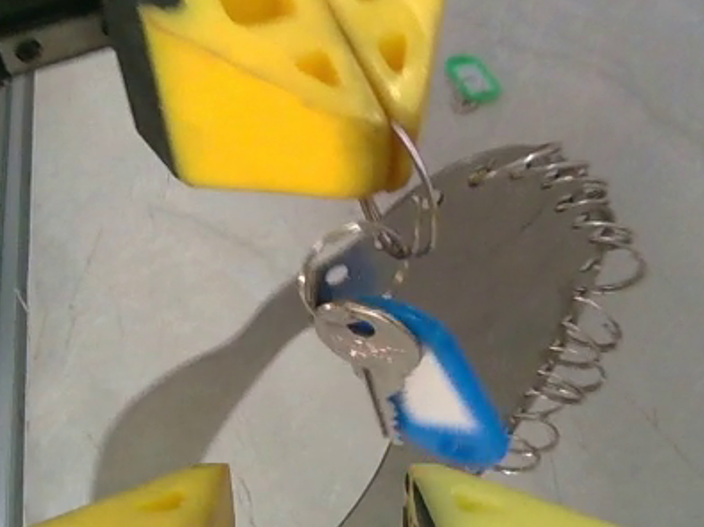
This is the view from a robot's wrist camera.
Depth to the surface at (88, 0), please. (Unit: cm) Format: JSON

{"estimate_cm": 14.2}

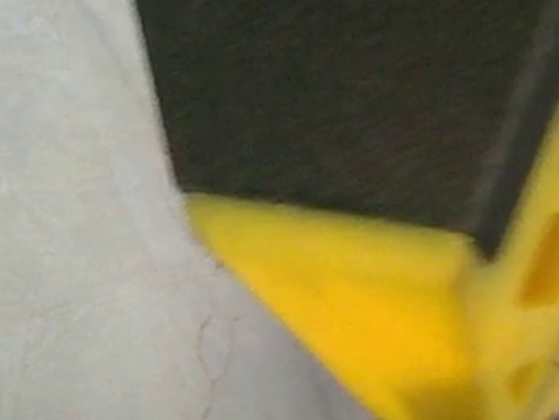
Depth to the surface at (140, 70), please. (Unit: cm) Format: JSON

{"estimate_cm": 31.5}

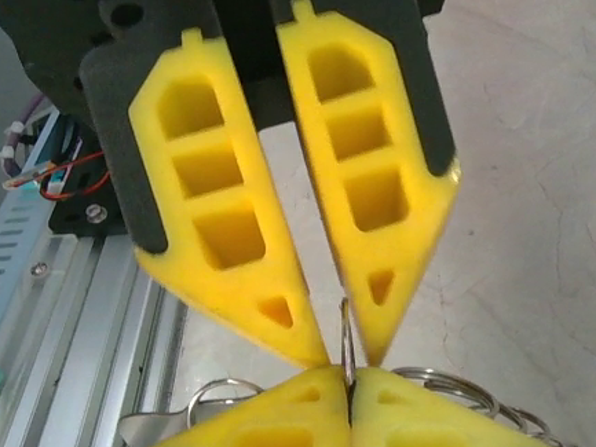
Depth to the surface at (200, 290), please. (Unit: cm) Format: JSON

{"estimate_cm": 9.5}

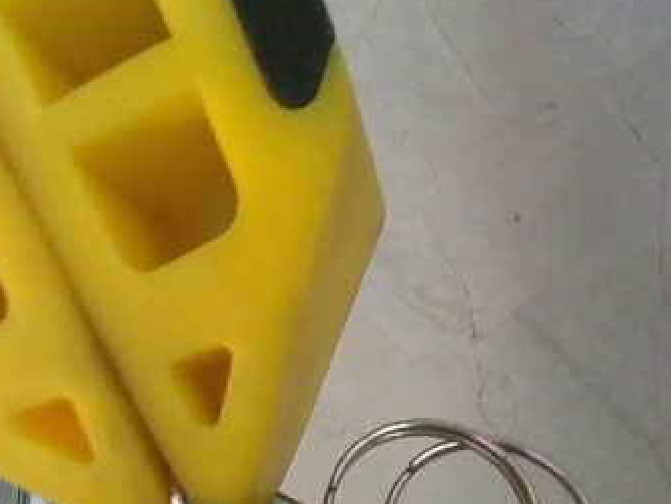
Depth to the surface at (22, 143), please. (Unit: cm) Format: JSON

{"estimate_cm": 5.6}

